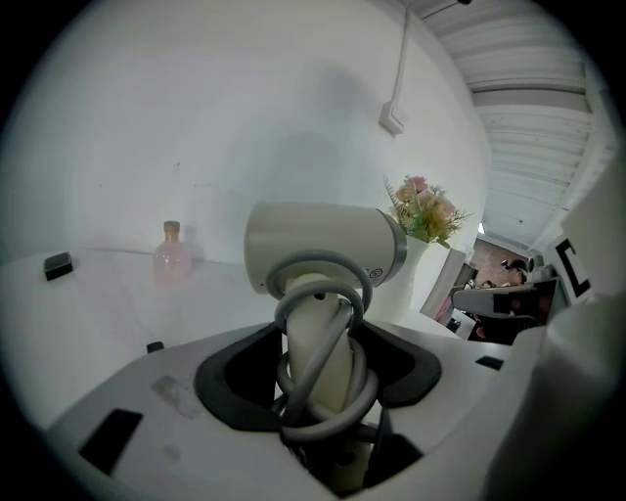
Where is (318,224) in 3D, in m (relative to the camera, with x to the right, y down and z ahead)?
(0.002, -0.018, 0.104)

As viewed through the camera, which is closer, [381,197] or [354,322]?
[354,322]

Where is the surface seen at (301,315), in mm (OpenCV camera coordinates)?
(-8, 41, 86)

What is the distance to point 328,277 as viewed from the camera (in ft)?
0.334

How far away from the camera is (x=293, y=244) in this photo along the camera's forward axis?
9.9 centimetres

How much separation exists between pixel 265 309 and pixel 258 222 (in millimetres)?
197

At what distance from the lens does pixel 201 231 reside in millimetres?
295

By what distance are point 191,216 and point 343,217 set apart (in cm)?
35.2

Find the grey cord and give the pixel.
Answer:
[321, 287]

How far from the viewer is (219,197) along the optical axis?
289 millimetres

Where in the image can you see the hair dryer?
(323,250)

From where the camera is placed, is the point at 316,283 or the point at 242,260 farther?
the point at 242,260

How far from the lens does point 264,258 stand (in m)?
0.098

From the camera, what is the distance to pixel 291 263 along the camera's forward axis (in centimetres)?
9.5

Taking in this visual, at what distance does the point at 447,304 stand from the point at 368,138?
1216mm

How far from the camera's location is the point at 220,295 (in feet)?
0.772

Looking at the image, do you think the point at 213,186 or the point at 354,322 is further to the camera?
the point at 213,186

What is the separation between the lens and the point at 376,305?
0.273 m

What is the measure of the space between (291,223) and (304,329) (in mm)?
69
